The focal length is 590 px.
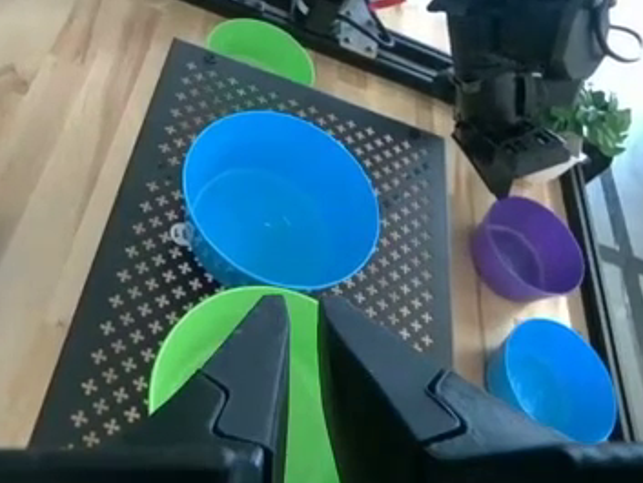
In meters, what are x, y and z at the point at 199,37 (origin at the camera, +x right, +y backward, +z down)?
(-0.139, -0.657, -0.231)

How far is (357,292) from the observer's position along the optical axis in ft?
1.255

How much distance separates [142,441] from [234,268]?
0.249 meters

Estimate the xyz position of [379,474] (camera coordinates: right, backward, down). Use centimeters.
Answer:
(0.7, -7.5, 2.9)

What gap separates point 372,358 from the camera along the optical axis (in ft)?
0.266

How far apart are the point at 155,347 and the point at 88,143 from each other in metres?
0.292

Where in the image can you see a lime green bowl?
[184,352]

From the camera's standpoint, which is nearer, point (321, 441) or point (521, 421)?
point (521, 421)

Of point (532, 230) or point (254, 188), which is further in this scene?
point (532, 230)

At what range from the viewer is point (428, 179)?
0.460 m

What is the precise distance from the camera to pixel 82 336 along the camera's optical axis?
29.5cm

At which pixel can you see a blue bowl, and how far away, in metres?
[283, 203], 0.370 metres

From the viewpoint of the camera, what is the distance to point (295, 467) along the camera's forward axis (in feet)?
0.991

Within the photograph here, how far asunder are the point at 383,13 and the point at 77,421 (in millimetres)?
707

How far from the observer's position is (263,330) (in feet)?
0.294

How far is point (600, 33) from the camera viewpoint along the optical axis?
19.67 inches

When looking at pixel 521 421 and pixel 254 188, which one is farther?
pixel 254 188

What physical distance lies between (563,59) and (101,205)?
0.406 m

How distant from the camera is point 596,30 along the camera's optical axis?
1.635 feet
